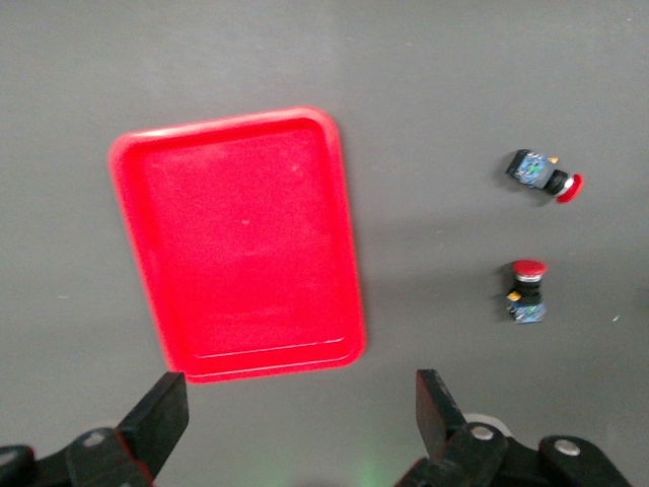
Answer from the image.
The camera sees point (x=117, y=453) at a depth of 9.8 centimetres.
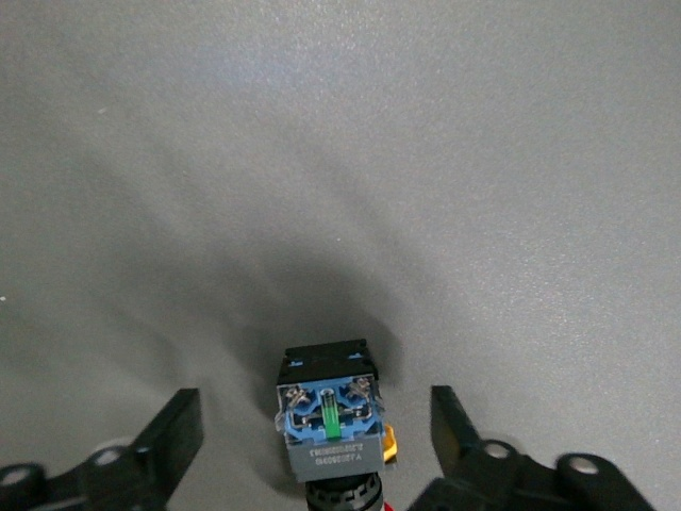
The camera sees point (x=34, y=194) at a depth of 14.5 centimetres.
